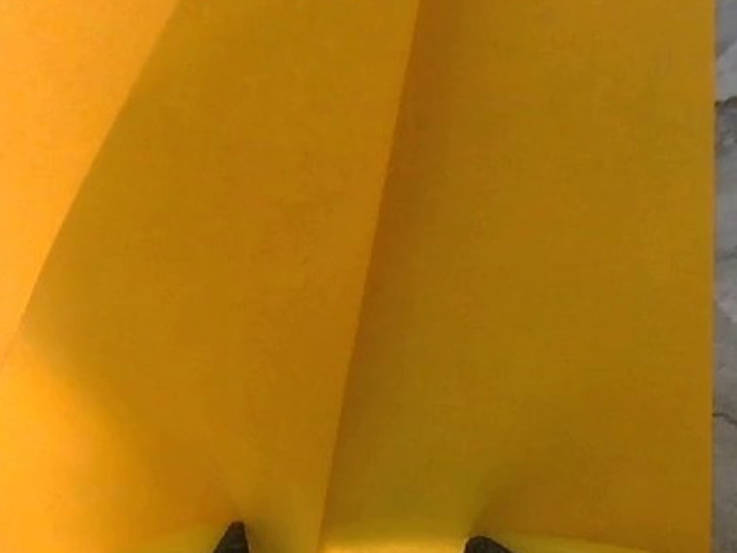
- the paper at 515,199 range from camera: 7.4cm
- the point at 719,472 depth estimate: 7.6cm
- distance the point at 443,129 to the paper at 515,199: 1.0cm
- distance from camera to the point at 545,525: 8.4cm
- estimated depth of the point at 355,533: 9.3cm
